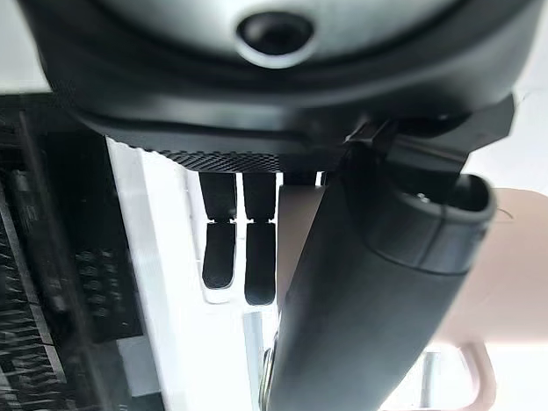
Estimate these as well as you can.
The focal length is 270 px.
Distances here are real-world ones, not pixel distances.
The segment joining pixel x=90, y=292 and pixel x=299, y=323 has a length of 18 inches.
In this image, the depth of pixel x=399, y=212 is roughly 2 inches.
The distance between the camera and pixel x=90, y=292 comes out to 16 inches.
